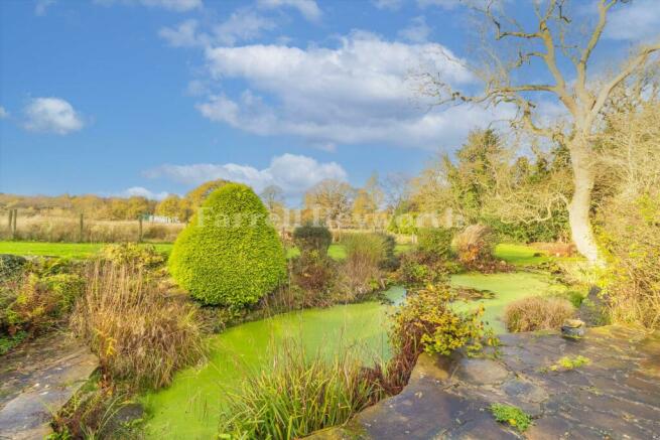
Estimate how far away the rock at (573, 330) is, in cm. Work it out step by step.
Edge pixels: (560, 329), (585, 329)
Actual span ≈ 28.5 cm
Span in pixels = 585 − 560 = 25 px
Focal length ≈ 400 px
Depth = focal length × actual span / span in pixels = 400 × 28.5 / 25 = 456.0 cm
